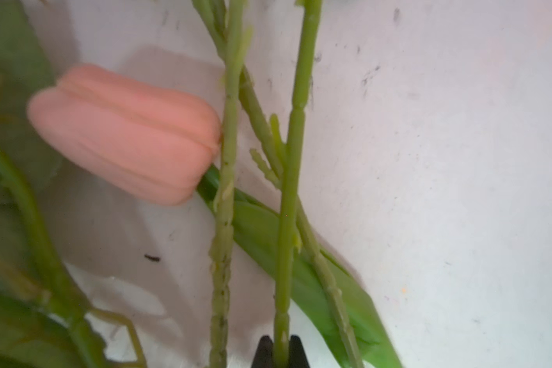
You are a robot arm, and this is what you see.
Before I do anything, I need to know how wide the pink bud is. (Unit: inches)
1.0 inches
